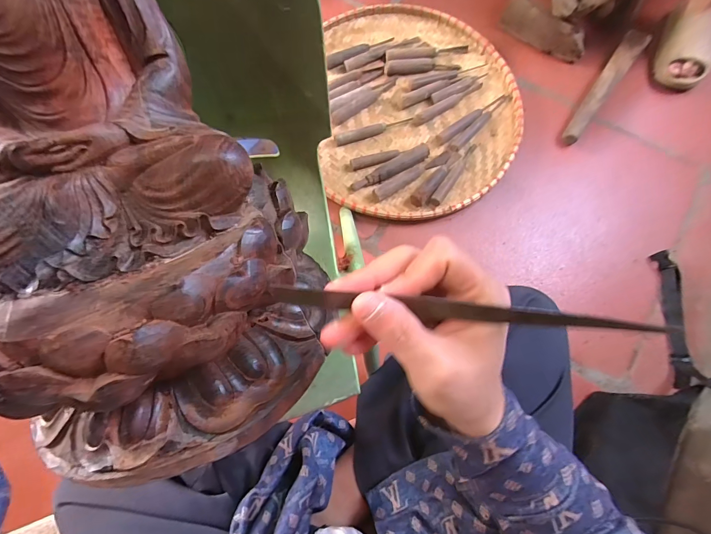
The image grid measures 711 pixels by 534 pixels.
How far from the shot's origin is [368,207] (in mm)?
680

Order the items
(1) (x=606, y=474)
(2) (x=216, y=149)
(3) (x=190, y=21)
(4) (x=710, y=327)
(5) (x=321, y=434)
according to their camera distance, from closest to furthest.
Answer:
(2) (x=216, y=149)
(3) (x=190, y=21)
(5) (x=321, y=434)
(1) (x=606, y=474)
(4) (x=710, y=327)

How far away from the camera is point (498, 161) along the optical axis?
730 millimetres

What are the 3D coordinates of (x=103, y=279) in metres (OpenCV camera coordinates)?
(-0.144, 0.008, 0.201)

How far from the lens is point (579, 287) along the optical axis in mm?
675

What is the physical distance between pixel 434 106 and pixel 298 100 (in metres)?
0.512

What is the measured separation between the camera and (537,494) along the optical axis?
0.252 m

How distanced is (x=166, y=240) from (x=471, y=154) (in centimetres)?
66.2

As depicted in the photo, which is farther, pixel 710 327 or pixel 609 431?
pixel 710 327

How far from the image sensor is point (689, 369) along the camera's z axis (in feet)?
2.008

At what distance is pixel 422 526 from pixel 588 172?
0.689 m

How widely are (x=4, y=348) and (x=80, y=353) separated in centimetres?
4.7

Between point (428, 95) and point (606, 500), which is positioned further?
point (428, 95)

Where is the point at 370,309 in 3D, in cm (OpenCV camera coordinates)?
(0.7, 2.0, 16.4)

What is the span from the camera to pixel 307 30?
269 mm

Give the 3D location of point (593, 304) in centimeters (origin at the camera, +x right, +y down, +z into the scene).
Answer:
(43.0, 6.8, 66.3)

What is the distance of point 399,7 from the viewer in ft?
2.641

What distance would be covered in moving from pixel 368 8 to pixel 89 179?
0.795m

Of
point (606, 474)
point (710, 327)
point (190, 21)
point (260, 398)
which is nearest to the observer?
point (260, 398)

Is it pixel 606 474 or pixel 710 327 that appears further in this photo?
pixel 710 327

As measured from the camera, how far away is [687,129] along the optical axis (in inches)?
33.10

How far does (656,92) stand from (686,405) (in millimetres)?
627

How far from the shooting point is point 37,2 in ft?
0.612
